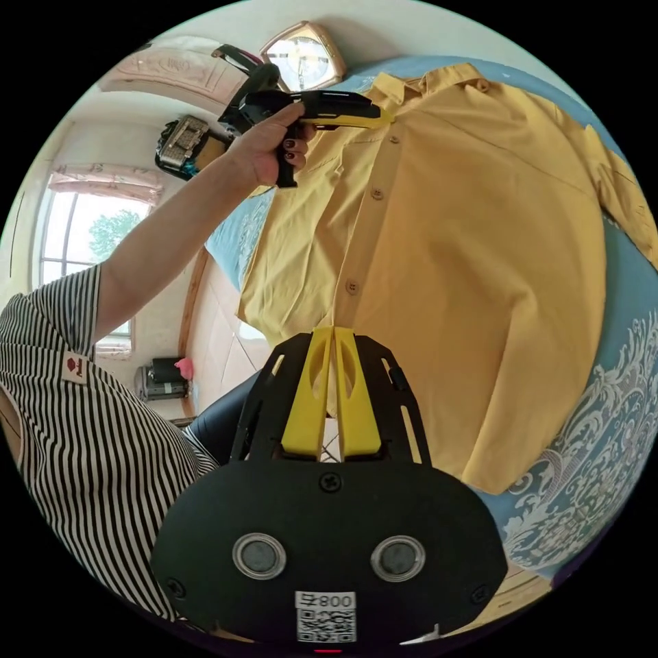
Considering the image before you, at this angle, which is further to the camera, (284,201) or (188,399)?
(188,399)

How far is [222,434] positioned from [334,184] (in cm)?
49.5

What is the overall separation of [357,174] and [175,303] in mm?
3076

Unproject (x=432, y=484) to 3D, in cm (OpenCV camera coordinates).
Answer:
(3.0, 4.4, 4.1)

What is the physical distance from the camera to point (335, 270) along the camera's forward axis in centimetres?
26.8

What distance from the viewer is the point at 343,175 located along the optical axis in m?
0.273

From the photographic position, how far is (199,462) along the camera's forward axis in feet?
0.834

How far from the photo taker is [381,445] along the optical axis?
6.0 cm

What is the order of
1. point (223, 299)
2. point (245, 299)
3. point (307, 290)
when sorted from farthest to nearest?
point (223, 299)
point (245, 299)
point (307, 290)

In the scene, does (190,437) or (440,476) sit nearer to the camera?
(440,476)

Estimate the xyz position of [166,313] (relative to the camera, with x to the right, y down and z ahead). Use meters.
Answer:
(-2.442, -0.298, 2.209)

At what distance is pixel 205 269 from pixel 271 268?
8.737 feet

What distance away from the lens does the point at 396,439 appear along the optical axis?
6.0cm

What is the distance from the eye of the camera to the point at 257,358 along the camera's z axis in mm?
1331

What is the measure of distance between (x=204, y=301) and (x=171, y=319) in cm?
76.3

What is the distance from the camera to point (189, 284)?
7.498 feet

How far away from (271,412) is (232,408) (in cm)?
29.7

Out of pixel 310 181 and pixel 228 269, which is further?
pixel 228 269

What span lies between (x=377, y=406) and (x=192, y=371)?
3094mm

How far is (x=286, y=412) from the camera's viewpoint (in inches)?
2.73

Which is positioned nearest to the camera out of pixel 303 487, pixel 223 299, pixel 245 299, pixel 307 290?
pixel 303 487

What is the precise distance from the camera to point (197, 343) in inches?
89.59

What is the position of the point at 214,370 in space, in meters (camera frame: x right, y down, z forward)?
(-1.266, 0.397, 1.830)
